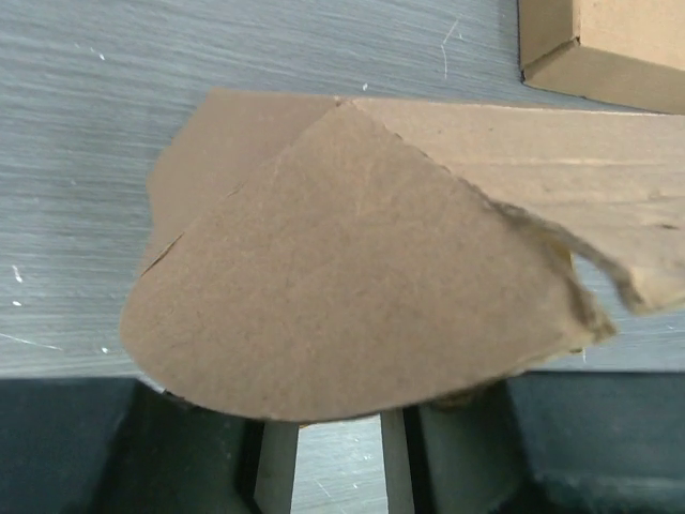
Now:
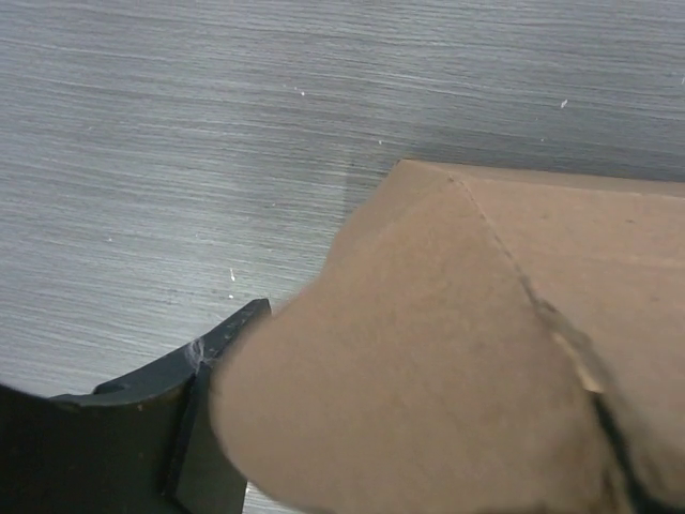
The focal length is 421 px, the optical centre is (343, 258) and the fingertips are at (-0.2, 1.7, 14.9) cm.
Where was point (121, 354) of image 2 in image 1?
out of view
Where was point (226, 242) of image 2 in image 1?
[5, 232]
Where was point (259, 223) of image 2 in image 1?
[54, 206]
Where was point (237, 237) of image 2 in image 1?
[21, 224]
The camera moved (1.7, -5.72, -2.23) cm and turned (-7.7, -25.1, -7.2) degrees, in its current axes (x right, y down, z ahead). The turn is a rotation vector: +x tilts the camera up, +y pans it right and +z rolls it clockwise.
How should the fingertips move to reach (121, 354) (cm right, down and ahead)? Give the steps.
In image 1: out of view, so can't triangulate
Depth by eye ≈ 34.0 cm
Right of the camera ≈ -18.1 cm
Down from the camera ≈ 7.8 cm
Offset = (right, down, depth) - fingertips = (-18.1, 7.8, 34.0) - (-0.2, 1.7, 14.9) = (-17.9, 6.1, 19.1) cm
Between the fingers? no
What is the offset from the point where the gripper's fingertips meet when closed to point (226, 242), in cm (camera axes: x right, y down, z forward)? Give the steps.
In image 1: (5, 232)
Lens distortion: small
Without the rotation = (5, 232) rotated by (7.7, 25.1, 7.2) degrees = (244, 160)
Disparity in y = 160 - 242 = -82 px
Pixels from centre = 160 - 258 = -98 px
Depth = (focal length * move down - pixels from centre * move ahead) / disparity = (421 * (-5.72) - (-98) * (-2.23)) / (-82) = (-2408.12 - 218.54) / (-82) = -2626.66 / (-82) = 32.0 cm
Right of the camera = (x - centre x) * depth / focal length = (226 - 343) * 32.0 / 421 = -8.9 cm
Down from the camera = (y - centre y) * depth / focal length = (242 - 258) * 32.0 / 421 = -1.2 cm
Offset = (right, down, depth) - fingertips = (-8.9, -1.2, 32.0) - (-0.2, 1.7, 14.9) = (-8.7, -2.9, 17.1) cm
Between the fingers? no
